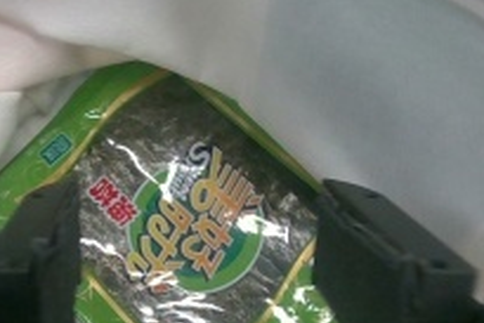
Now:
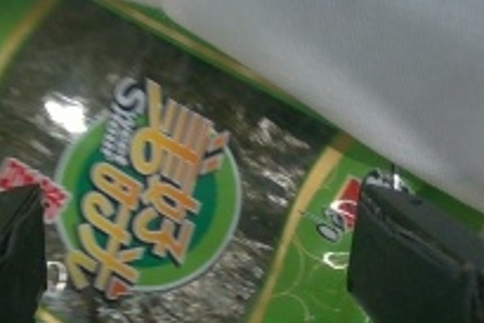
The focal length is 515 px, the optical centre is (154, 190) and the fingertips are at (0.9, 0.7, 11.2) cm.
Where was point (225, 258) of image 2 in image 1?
[242, 283]
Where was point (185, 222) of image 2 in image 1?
[219, 251]
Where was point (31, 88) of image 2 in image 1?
[131, 131]
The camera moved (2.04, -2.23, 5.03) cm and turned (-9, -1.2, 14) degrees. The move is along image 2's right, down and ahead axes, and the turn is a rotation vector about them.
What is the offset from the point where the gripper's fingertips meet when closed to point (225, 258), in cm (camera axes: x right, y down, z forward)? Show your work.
Same point in image 1: (242, 283)
Lens distortion: small
With the camera's turn undone = (242, 283) rotated by (9, 1.2, -14) degrees = (262, 177)
Parallax in y = 177 - 258 = -81 px
Pixels from centre = 177 - 190 = -13 px
Depth = (focal length * move down - pixels from centre * move ahead) / parallax = (515 * (-2.23) - (-13) * 5.03) / (-81) = (-1148.45 - (-65.39)) / (-81) = -1083.06 / (-81) = 13.4 cm
Right of the camera = (x - centre x) * depth / focal length = (225 - 154) * 13.4 / 515 = 1.8 cm
Down from the camera = (y - centre y) * depth / focal length = (258 - 190) * 13.4 / 515 = 1.8 cm
Offset = (right, down, depth) - fingertips = (1.8, 1.8, 13.4) - (0.9, 0.7, 11.2) = (0.9, 1.1, 2.2) cm
If I closed now, would that point be between the fingertips? no
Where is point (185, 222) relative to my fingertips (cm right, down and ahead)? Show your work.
Same point in image 1: (219, 251)
Lens distortion: small
With the camera's turn undone = (219, 251) rotated by (9, 1.2, -14) degrees = (233, 152)
Parallax in y = 152 - 222 = -70 px
Pixels from centre = 152 - 190 = -38 px
Depth = (focal length * move down - pixels from centre * move ahead) / parallax = (515 * (-2.23) - (-38) * 5.03) / (-70) = (-1148.45 - (-191.14)) / (-70) = -957.31 / (-70) = 13.7 cm
Right of the camera = (x - centre x) * depth / focal length = (185 - 154) * 13.7 / 515 = 0.8 cm
Down from the camera = (y - centre y) * depth / focal length = (222 - 190) * 13.7 / 515 = 0.9 cm
Offset = (right, down, depth) - fingertips = (0.8, 0.9, 13.7) - (0.9, 0.7, 11.2) = (-0.1, 0.2, 2.5) cm
If I closed now, would that point be between the fingertips? no
